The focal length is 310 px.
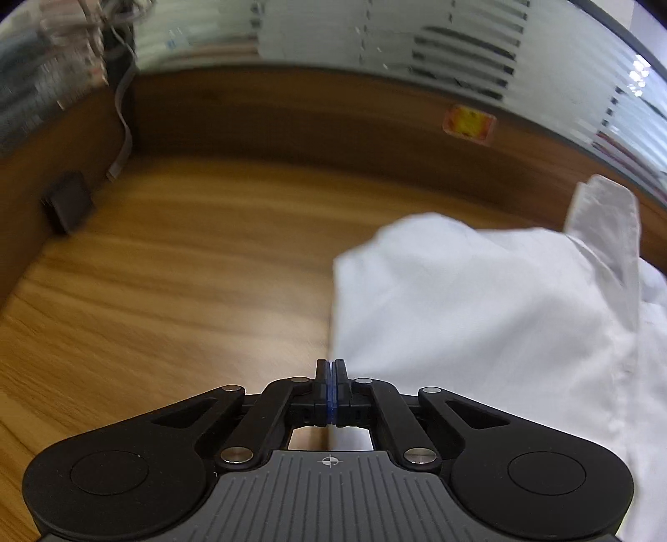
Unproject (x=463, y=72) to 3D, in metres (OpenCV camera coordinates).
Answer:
(0.160, -0.260, 0.290)

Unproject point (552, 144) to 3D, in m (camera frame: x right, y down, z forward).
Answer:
(0.288, -0.184, 0.302)

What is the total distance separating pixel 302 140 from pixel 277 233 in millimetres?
148

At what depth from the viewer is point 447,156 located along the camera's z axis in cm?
34.3

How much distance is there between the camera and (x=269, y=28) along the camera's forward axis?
278 mm

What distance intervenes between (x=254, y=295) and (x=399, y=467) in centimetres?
18.2

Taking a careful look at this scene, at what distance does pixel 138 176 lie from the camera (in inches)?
11.28

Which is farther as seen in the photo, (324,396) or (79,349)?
(79,349)

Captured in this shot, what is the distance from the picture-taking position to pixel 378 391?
0.296 feet

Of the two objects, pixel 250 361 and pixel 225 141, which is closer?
pixel 250 361

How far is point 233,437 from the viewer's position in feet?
0.206

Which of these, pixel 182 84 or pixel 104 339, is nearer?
pixel 104 339

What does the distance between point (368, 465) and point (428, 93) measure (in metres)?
0.363

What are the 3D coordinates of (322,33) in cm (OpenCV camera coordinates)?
(-1.3, -29.8, 28.0)

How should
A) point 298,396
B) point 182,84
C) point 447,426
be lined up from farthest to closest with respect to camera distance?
point 182,84
point 298,396
point 447,426

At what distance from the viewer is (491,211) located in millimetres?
369

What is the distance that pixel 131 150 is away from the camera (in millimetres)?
323

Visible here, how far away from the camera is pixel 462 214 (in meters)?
0.346

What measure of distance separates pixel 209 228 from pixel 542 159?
1.349ft

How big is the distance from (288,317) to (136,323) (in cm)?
11.0

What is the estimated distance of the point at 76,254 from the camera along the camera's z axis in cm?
20.6

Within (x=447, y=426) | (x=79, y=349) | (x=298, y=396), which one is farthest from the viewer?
(x=79, y=349)
